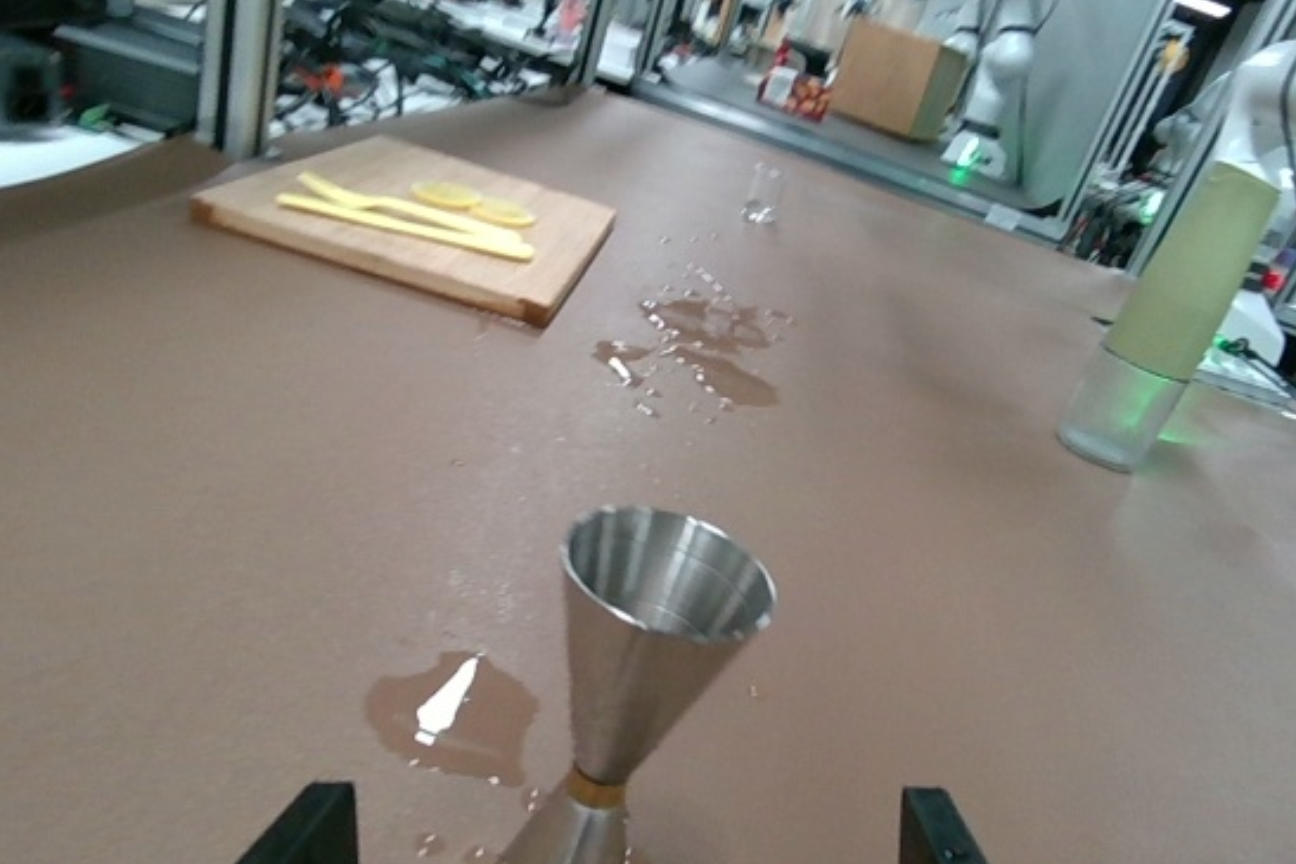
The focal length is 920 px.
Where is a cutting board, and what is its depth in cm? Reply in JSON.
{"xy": [380, 166], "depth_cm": 77.7}
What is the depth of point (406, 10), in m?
1.48
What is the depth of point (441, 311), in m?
0.59
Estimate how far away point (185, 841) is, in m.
0.23
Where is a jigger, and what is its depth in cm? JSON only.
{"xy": [669, 597], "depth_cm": 20.8}
